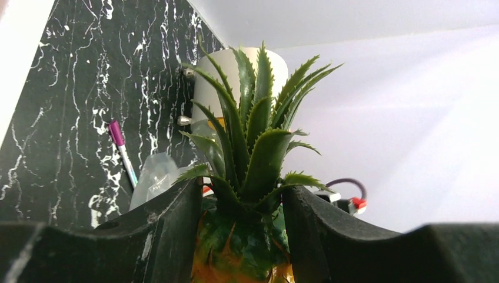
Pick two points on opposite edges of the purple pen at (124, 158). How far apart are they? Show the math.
Real span ≈ 12.5 cm
Edges: (112, 121), (134, 188)
Apparent span = √((134 - 112)² + (188 - 121)²) = 71 px
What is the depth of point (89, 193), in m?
0.371
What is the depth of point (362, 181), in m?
0.794
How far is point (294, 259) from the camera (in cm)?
9.8
